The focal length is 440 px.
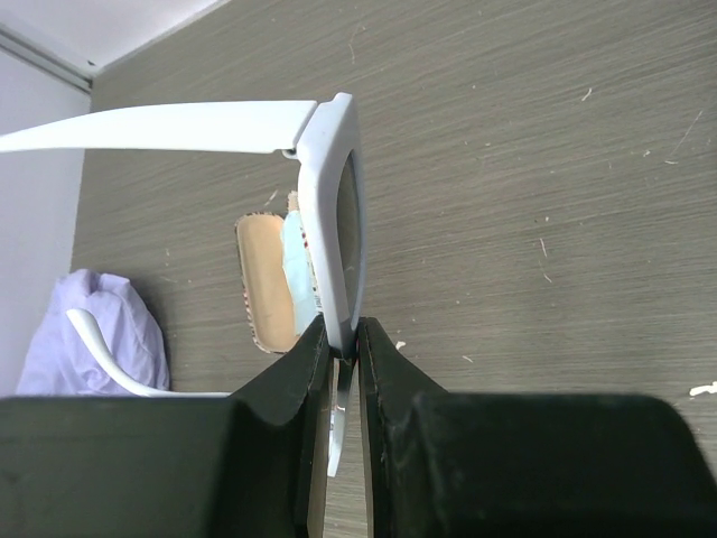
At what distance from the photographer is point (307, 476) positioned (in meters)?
0.061

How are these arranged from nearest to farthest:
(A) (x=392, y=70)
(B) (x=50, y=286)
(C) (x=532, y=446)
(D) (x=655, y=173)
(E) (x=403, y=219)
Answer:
(C) (x=532, y=446)
(D) (x=655, y=173)
(E) (x=403, y=219)
(A) (x=392, y=70)
(B) (x=50, y=286)

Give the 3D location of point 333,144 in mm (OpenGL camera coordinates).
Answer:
(-4, 27, -92)

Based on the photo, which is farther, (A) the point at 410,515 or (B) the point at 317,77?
(B) the point at 317,77

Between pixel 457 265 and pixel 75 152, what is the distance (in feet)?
2.525

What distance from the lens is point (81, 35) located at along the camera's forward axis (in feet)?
2.451

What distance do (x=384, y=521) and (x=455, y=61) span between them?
0.463 metres

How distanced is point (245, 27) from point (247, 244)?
348mm

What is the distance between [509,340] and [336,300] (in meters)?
0.300

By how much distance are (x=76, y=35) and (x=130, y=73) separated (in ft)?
0.369

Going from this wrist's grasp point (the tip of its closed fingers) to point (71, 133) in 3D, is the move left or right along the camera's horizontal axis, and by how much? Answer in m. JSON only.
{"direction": "left", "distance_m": 0.066}

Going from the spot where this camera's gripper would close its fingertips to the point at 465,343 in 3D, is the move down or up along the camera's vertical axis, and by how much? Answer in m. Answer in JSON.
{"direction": "down", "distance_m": 0.043}

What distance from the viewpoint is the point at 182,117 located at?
98 millimetres

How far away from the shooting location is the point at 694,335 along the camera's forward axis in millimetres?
308

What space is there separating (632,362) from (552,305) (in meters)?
0.069

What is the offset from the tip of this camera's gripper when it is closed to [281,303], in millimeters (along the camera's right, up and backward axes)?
(-74, -13, -325)

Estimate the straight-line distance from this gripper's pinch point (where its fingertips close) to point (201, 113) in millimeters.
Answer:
81

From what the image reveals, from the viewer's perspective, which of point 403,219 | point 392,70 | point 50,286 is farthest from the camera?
point 50,286

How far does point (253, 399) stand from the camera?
0.260 feet

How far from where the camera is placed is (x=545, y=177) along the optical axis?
0.377 meters

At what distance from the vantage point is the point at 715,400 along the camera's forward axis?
0.296 meters

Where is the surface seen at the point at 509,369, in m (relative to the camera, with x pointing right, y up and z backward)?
(0.130, -0.079, -0.364)

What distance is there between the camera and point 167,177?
64.0 cm

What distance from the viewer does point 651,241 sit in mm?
330

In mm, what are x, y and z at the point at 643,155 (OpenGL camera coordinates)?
(230, 94, -343)

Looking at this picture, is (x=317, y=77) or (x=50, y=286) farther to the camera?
(x=50, y=286)

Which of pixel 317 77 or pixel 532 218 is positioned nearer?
pixel 532 218
